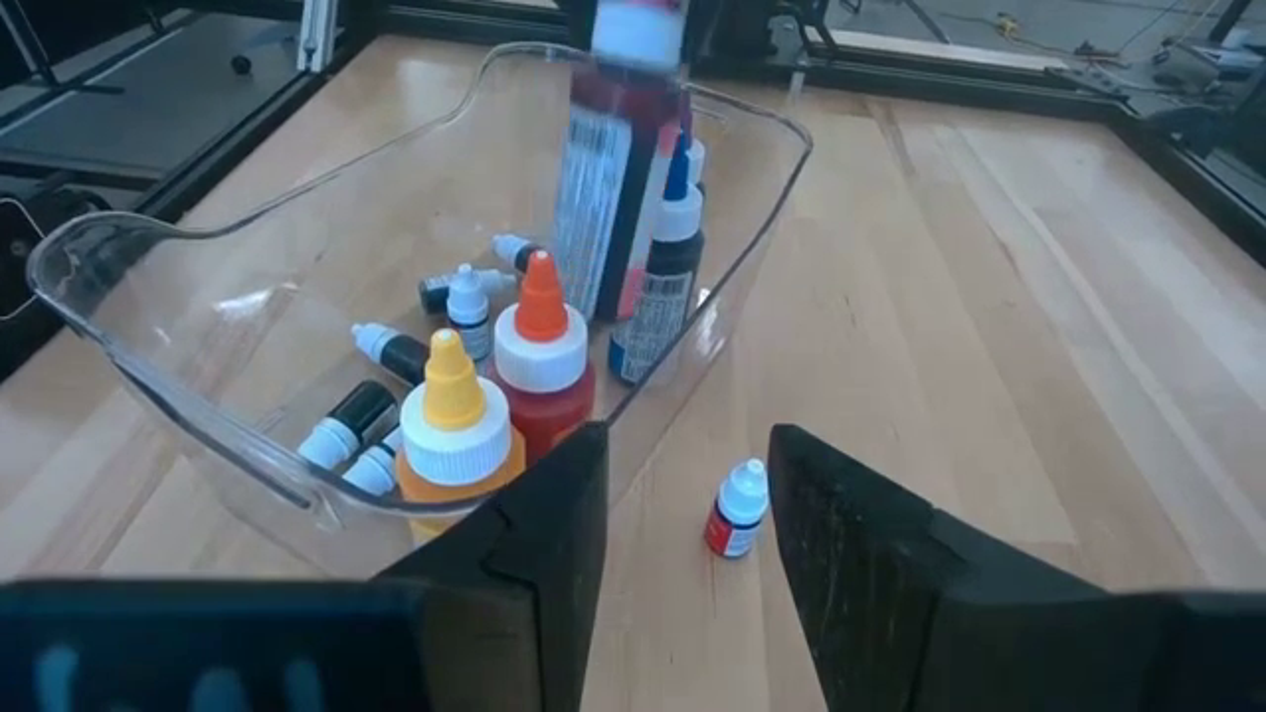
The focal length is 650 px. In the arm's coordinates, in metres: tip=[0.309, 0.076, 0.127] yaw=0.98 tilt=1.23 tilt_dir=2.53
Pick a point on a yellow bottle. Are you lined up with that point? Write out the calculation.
Yellow bottle: at (463, 453)
Going straight down, the gripper lands: below the picture
Error right in the picture ~ -0.048 m
Error up in the picture ~ 0.029 m
Picture right, in the arm's axes = (cos(yaw), sin(yaw)) = (cos(0.98), sin(0.98)) = (0.557, 0.830)
Picture up, in the arm's axes = (-sin(yaw), cos(yaw)) = (-0.830, 0.557)
Move = error right * picture right + error up * picture up = -0.048 * (0.557, 0.830) + 0.029 * (-0.830, 0.557) = (-0.051, -0.024) m
Target = tip + move = (0.309, 0.076) + (-0.051, -0.024) = (0.258, 0.052) m
Length of the move = sqrt((-0.051)**2 + (-0.024)**2) = 0.056 m
Lined up (within 0.02 m)? 0.056 >= 0.02, so no
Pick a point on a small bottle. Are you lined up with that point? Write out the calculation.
Small bottle: at (740, 505)
Going straight down, the gripper lands: below the picture
Error right in the picture ~ 0.034 m
Error up in the picture ~ 0.067 m
Picture right, in the arm's axes = (cos(yaw), sin(yaw)) = (cos(0.98), sin(0.98)) = (0.557, 0.830)
Picture up, in the arm's axes = (-sin(yaw), cos(yaw)) = (-0.830, 0.557)
Move = error right * picture right + error up * picture up = 0.034 * (0.557, 0.830) + 0.067 * (-0.830, 0.557) = (-0.037, 0.066) m
Target = tip + move = (0.309, 0.076) + (-0.037, 0.066) = (0.272, 0.142) m
Length of the move = sqrt((-0.037)**2 + 0.066**2) = 0.076 m
Lined up (within 0.02 m)? 0.076 >= 0.02, so no
